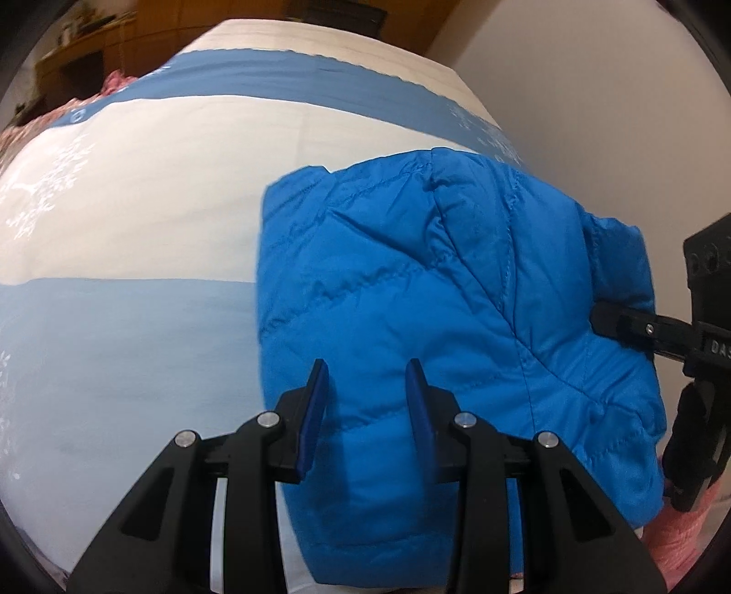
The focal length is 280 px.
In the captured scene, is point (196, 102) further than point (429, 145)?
No

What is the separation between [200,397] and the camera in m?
0.196

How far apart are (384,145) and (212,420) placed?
450 mm

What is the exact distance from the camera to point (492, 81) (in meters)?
1.077

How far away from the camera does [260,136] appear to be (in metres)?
0.330

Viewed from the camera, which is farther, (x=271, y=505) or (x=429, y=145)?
(x=429, y=145)

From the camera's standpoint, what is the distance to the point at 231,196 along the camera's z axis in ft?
0.913

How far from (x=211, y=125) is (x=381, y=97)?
0.367 m

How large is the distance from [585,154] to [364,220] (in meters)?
1.093

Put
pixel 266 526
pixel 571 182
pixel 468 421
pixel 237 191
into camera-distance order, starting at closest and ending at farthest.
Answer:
1. pixel 266 526
2. pixel 468 421
3. pixel 237 191
4. pixel 571 182

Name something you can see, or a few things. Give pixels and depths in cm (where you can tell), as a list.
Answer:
- bright blue quilted jacket [434, 292]
- white wall [594, 91]
- blue-and-white striped cover [136, 237]: 21.9 cm

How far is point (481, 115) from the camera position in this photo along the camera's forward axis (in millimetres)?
695

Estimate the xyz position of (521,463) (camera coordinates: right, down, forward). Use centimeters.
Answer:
(4.3, 4.6, 6.2)

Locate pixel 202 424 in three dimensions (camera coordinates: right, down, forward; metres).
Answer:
(-0.138, 0.101, 0.188)

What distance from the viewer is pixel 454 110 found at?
61.6cm

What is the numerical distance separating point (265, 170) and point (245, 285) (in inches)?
6.44

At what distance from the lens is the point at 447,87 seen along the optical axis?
0.710 meters

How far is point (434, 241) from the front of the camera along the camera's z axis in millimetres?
175
